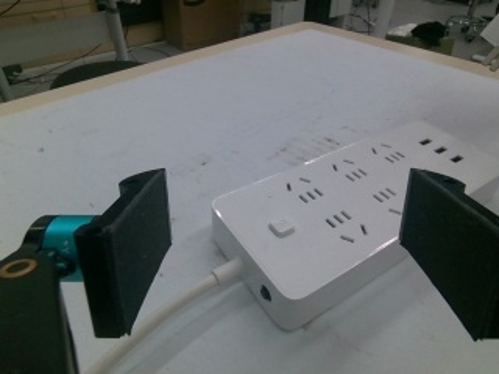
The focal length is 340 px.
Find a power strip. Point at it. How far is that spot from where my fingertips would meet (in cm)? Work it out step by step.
Where the fingertips would meet: pixel (284, 209), depth ≈ 11.4 cm
Power strip: pixel (307, 223), depth ≈ 20.1 cm
Forward = object depth - fingertip depth = 20.1 - 11.4 = 8.7 cm
Right of the fingertips ≈ 2.1 cm
Down from the fingertips ≈ 1.4 cm
Straight-line distance = √(forward² + right² + down²) = √(8.7² + 2.1² + 1.4²) = 9.1 cm
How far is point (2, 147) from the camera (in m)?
0.305
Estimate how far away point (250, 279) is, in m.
0.190
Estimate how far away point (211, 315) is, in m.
0.186
